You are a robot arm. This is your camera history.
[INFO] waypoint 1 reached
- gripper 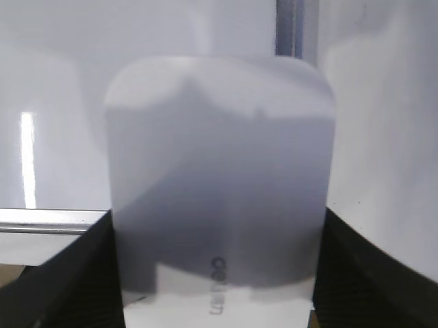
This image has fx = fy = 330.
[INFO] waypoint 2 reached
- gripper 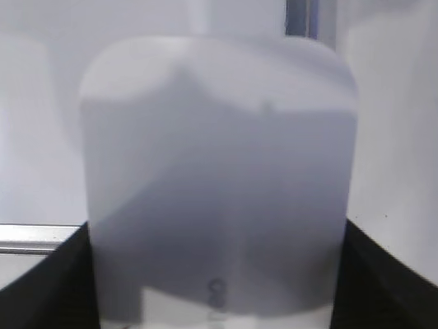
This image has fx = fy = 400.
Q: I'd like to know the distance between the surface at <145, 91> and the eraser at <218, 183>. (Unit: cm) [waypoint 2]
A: About 3 centimetres
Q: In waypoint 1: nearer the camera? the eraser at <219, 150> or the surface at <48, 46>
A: The eraser at <219, 150>
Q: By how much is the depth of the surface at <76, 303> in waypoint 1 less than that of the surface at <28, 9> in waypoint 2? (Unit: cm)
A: 17 centimetres
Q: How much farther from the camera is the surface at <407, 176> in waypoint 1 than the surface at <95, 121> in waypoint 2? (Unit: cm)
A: 15 centimetres
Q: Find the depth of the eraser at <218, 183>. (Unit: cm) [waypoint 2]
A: About 9 centimetres
